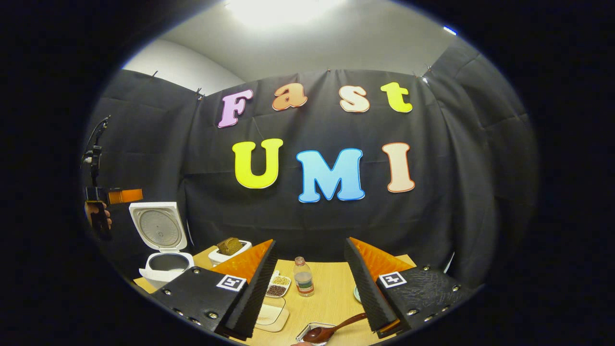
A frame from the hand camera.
Which is closest to the camera between the spot at pixel (254, 279) and the spot at pixel (325, 168)?

the spot at pixel (254, 279)

Measured from the camera, is the spot at pixel (375, 137) farther than the spot at pixel (331, 284)? True or false?

true

What's the spatial distance between the spot at pixel (375, 137) and the spot at pixel (312, 286) (centimeters)?

82.6 centimeters

How far away does the spot at pixel (245, 176) sit from the point where this was shot (centimeters)?

84.0 centimeters

camera to the spot at pixel (309, 235) distance pls
(Unit: centimeters)

76.1 centimeters

Give me the range from the camera to the spot at pixel (312, 286). (Unit: centimeters)

39.4 centimeters

